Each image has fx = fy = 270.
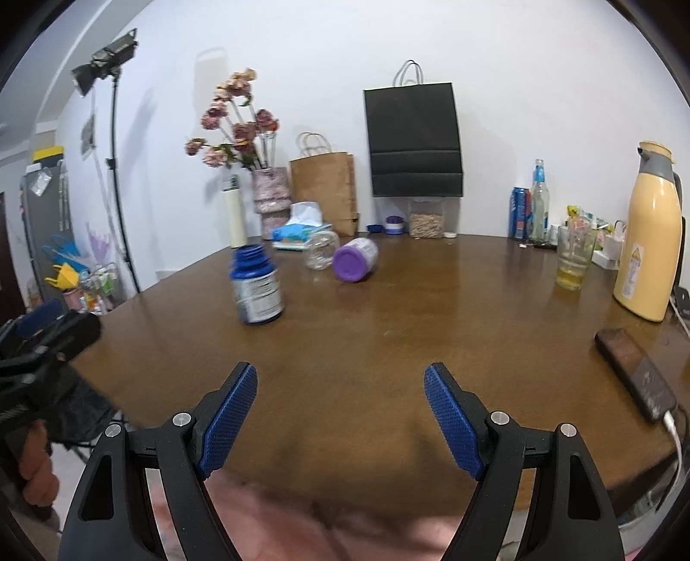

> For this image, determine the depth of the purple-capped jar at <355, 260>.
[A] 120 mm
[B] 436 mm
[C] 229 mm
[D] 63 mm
B
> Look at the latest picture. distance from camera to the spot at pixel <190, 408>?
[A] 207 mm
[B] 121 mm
A
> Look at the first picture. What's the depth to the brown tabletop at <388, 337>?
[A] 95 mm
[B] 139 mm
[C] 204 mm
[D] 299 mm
D
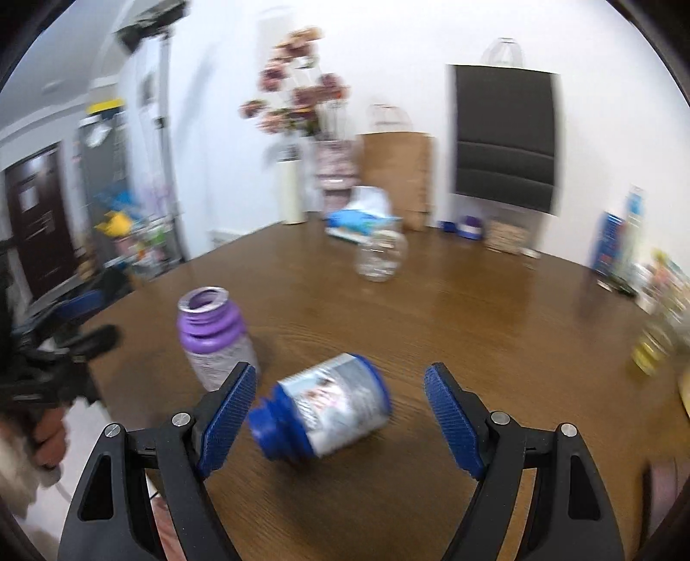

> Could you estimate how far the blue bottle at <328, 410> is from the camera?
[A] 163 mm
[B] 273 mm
A
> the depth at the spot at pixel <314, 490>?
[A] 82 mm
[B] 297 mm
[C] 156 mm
C
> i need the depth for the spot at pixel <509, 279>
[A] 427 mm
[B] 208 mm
A
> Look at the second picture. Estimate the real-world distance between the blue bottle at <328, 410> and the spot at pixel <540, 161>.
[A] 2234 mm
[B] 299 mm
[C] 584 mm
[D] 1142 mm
C
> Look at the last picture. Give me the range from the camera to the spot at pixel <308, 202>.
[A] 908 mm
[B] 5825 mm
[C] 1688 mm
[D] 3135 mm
A
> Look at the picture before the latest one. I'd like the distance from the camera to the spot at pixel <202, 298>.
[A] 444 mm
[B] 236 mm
A
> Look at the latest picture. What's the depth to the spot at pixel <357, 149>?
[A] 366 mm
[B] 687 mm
B
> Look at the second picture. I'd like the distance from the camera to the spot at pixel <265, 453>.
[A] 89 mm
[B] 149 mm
B
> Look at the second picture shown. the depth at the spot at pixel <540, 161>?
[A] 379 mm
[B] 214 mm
A
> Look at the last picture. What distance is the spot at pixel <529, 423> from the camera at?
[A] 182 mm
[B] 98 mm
A
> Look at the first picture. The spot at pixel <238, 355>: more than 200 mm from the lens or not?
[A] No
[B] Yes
B
